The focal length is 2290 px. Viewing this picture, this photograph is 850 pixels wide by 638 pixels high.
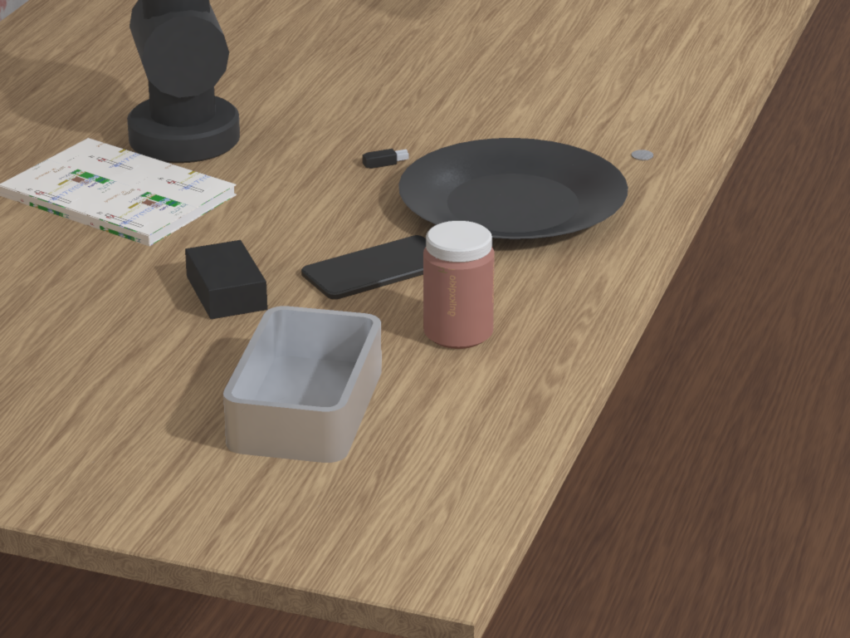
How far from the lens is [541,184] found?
8.509 ft

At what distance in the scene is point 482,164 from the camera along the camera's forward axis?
2.627 meters

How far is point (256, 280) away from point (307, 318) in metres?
0.119

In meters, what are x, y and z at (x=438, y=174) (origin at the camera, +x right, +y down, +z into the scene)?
(0.016, -0.163, 2.597)

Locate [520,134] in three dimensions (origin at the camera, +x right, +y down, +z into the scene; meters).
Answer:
(0.114, -0.218, 2.720)

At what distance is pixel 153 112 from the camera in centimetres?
267.0

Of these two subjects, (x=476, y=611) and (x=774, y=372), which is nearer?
(x=476, y=611)

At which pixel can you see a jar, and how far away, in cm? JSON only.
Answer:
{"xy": [458, 284], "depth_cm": 223.7}

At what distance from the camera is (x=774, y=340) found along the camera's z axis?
3760 mm

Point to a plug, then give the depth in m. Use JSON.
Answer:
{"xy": [383, 158], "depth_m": 2.638}

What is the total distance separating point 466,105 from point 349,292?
50.1 centimetres

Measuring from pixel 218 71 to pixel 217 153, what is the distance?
100 millimetres

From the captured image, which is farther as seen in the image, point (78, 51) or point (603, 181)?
point (78, 51)

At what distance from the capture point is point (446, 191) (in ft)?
8.450

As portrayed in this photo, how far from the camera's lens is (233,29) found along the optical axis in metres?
3.009

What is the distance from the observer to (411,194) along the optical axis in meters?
2.537

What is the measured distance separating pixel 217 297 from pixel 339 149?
16.55 inches

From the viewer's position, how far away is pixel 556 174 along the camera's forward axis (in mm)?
2610

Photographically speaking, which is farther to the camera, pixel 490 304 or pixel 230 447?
pixel 490 304
